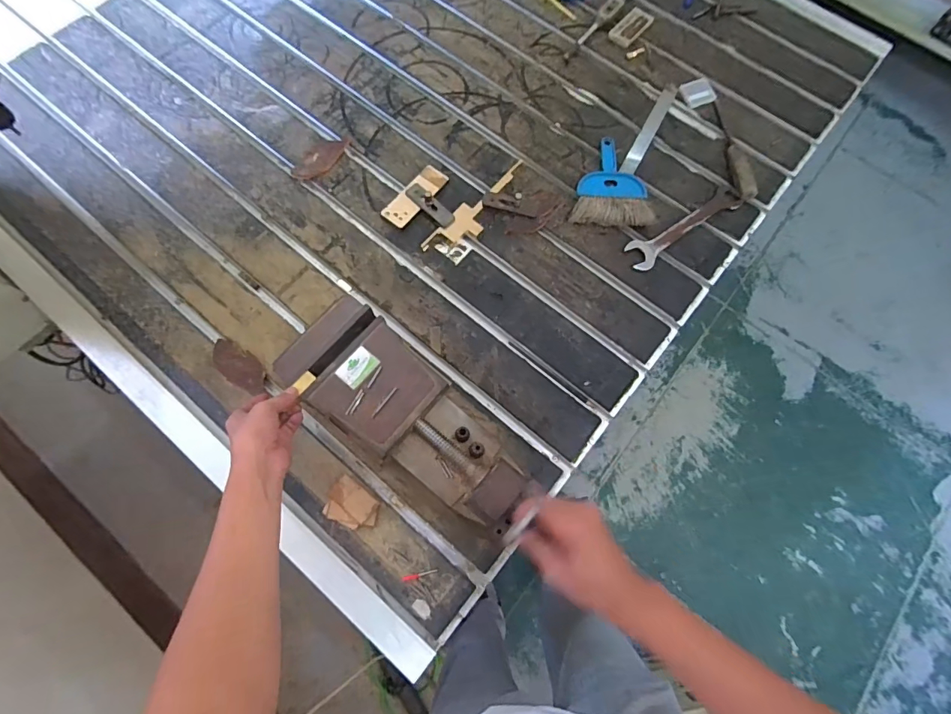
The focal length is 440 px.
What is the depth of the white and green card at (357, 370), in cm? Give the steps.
Opposite edges: (371, 353), (343, 382)
Real span parallel to the image plane: about 5.4 cm
Span in pixels = sqrt((371 - 343)^2 + (382 - 353)^2) = 40 px
Depth = focal length * real span / span in pixels = 440 * 5.4 / 40 = 59.4 cm
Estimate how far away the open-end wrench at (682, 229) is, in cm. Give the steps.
Opposite edges: (633, 265), (743, 202)
Real span parallel to the image plane: about 22.3 cm
Span in pixels = sqrt((743 - 633)^2 + (265 - 202)^2) = 127 px
Depth = focal length * real span / span in pixels = 440 * 22.3 / 127 = 77.3 cm
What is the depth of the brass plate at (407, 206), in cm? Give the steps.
Opposite edges: (439, 170), (389, 222)
Real span parallel to the image plane: about 12.7 cm
Span in pixels = sqrt((439 - 389)^2 + (222 - 170)^2) = 72 px
Depth = focal length * real span / span in pixels = 440 * 12.7 / 72 = 77.6 cm
